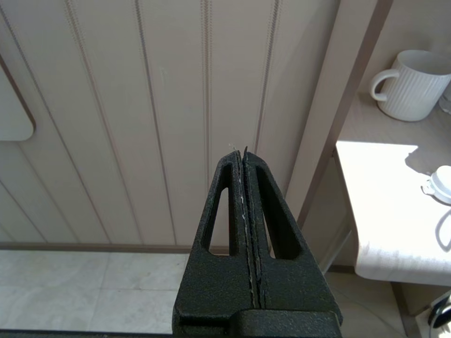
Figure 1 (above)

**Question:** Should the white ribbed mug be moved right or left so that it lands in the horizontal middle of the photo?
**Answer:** left

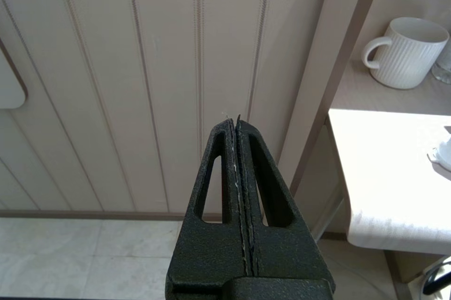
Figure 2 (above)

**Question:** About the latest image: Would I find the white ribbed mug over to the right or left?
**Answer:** right

